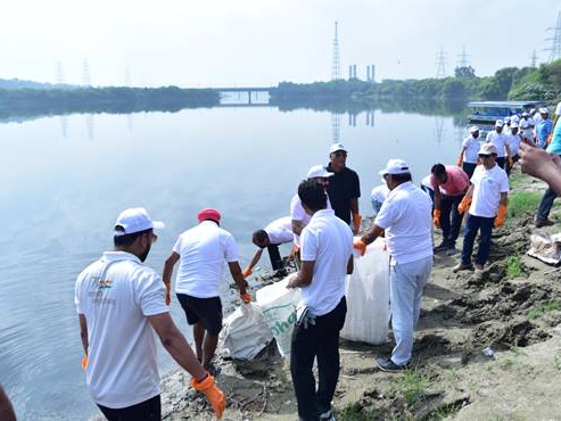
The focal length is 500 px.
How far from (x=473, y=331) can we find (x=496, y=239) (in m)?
3.76

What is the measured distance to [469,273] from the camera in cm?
698

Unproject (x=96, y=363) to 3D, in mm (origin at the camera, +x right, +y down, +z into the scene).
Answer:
(-1047, 872, 2899)

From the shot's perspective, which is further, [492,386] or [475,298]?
[475,298]

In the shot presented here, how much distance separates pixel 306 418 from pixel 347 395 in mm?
666

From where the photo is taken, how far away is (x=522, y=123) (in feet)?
46.8

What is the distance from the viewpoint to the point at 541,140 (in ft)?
41.3

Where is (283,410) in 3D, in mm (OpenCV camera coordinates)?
(33, 1807, 4512)

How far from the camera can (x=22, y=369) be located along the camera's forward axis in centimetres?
645

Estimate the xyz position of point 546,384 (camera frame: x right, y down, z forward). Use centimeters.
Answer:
(185, 121, 337)

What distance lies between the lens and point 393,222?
450cm

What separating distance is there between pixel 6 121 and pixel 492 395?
6019cm

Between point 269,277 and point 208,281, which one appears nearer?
point 208,281

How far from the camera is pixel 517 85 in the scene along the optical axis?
5668 centimetres

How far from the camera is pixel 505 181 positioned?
21.7 feet

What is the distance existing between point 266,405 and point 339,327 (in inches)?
53.1

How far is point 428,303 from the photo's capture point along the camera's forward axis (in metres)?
6.31

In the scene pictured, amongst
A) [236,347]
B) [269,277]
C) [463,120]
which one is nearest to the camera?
[236,347]

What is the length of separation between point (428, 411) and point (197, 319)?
2545 mm

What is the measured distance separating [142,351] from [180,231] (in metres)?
9.96

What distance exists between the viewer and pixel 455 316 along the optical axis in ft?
18.8

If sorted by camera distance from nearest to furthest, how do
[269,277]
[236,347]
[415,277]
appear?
1. [415,277]
2. [236,347]
3. [269,277]

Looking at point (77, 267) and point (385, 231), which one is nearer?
point (385, 231)
